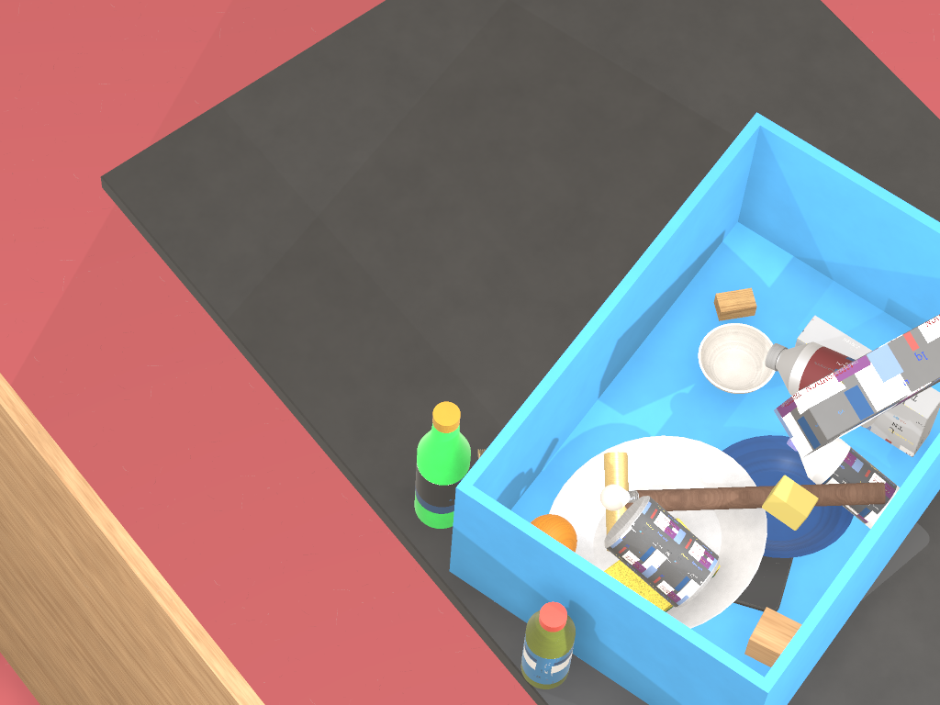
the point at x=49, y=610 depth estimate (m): 3.46
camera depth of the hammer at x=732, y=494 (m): 3.29
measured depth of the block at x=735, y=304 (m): 3.50
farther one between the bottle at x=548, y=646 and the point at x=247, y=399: point at x=247, y=399
